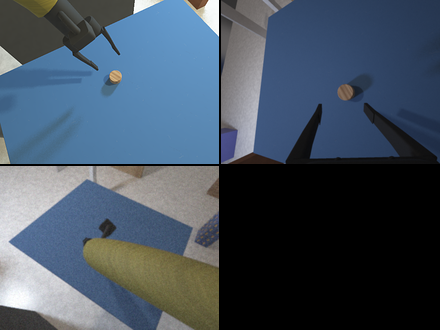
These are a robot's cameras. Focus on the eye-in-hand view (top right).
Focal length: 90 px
**For this image, determine the depth of the cylinder at pixel (346, 92). Report lengths in cm. Number only.**
20.7

**Looking at this photo, what's the depth of the spot at (368, 89)? Report lengths in cm. Number only.**
20.8

**Tell which is farther away: the spot at (341, 86) or the spot at (300, 28).**
spot at (300, 28)

**How much distance lies between the spot at (241, 134) and the cylinder at pixel (346, 92), point to point? Report lengths in cm. Number only.**
284.7

**Compute the depth difference, the spot at (314, 93) minus the spot at (385, 91). Report lengths in cm. Number only.**
7.6

**So how far away from us is the spot at (241, 134) in this picture? Report lengths in cm. Number only.**
191.0

